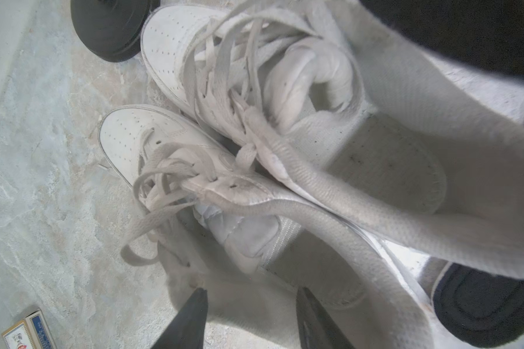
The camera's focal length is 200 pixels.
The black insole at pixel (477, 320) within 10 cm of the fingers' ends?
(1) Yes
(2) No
2
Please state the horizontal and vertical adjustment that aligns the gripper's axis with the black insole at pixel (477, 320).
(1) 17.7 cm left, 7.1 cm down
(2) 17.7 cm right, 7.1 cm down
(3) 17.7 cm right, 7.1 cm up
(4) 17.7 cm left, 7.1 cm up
2
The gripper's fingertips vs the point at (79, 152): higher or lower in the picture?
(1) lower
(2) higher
1
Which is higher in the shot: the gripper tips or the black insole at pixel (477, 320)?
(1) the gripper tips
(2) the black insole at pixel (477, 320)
1
